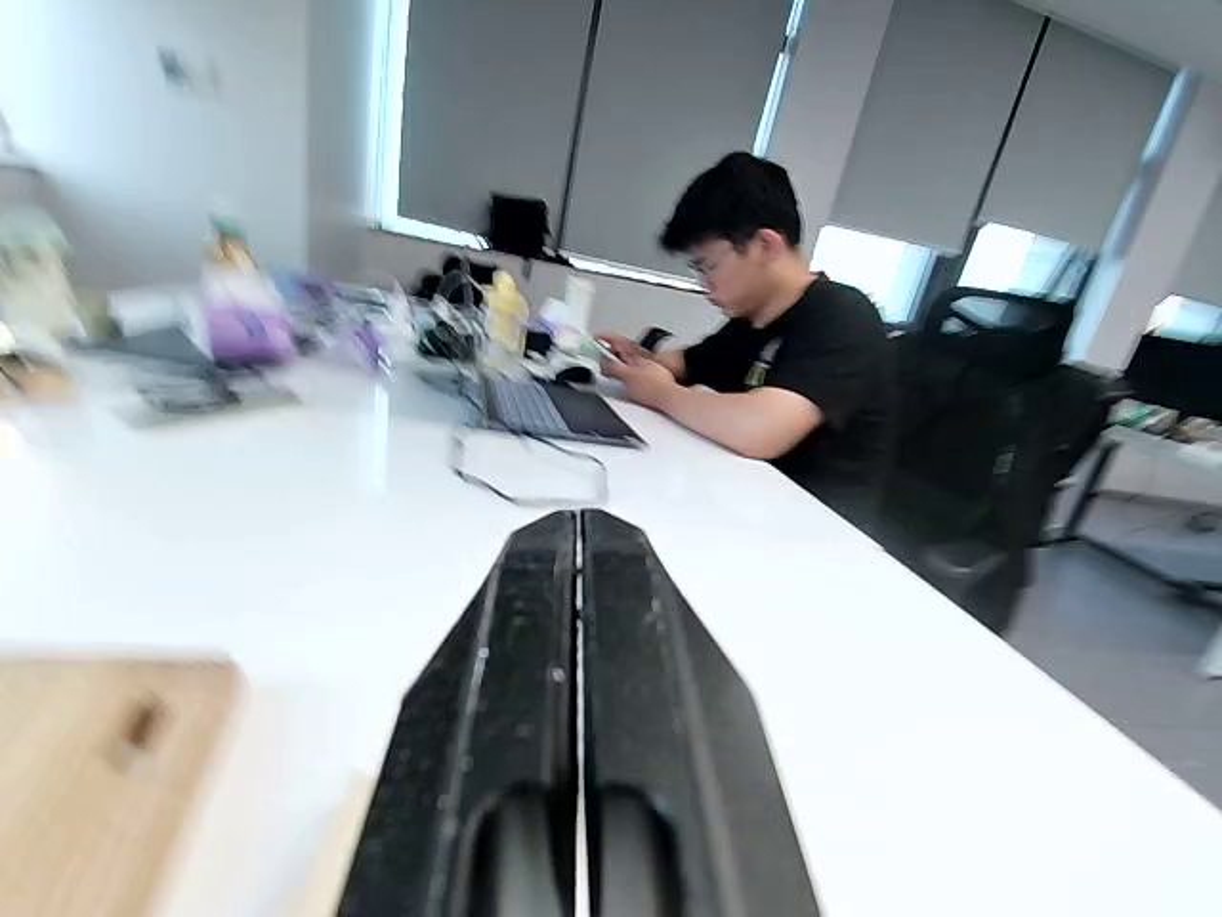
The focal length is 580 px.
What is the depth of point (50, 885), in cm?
18.3
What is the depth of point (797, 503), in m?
0.757
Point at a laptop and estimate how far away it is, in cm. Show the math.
Position in the image: (520, 405)
Edge pixels: (479, 399), (622, 421)
Apparent size = √((622 − 479)² + (421 − 399)²) = 145 px
Real size ≈ 23.0 cm
Distance = focal length × real size ÷ apparent size = 580 × 23.0 ÷ 145 = 92.0 cm
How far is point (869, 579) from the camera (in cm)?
57.8
